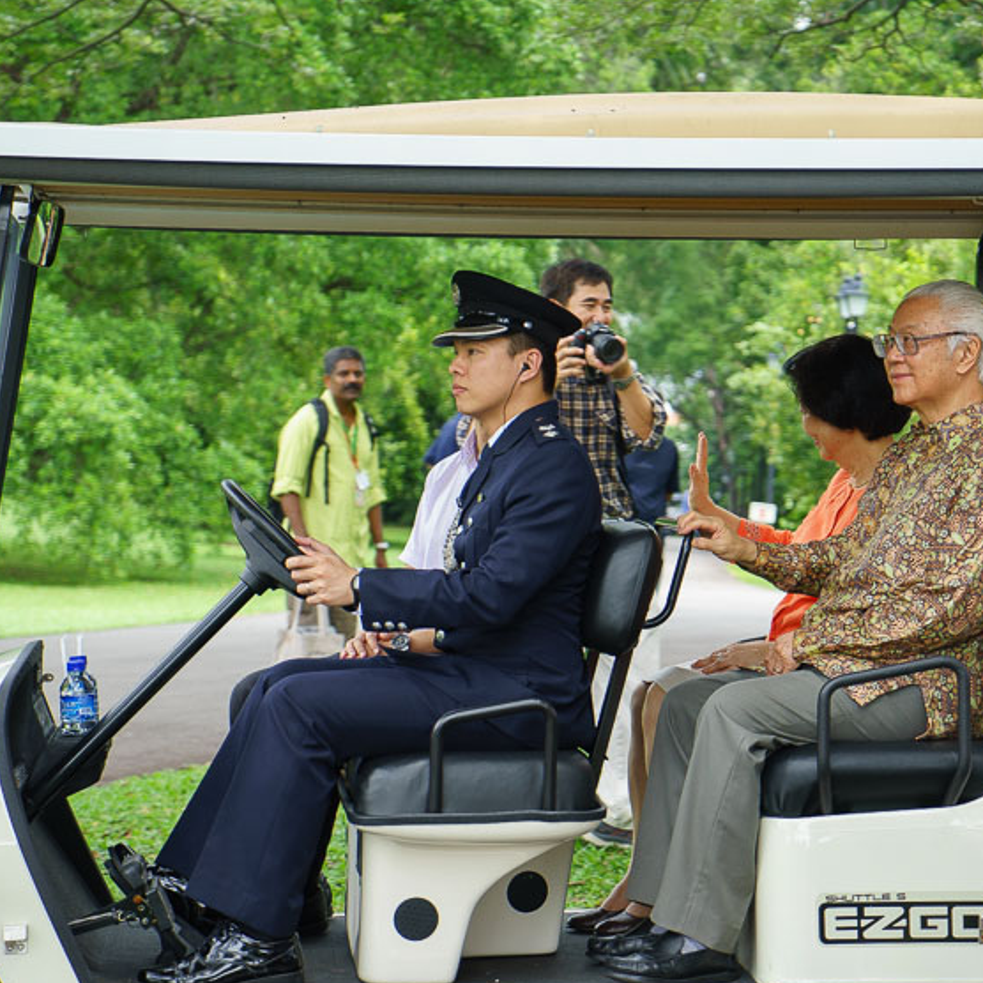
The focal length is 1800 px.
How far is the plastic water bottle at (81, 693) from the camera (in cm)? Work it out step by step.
Edges: (74, 654), (81, 734)
True span: about 17.6 cm
Span in pixels = sqrt((81 - 74)^2 + (734 - 654)^2) = 80 px
Distance from the camera = focal length * true span / span in pixels = 1800 * 17.6 / 80 = 396.0 cm
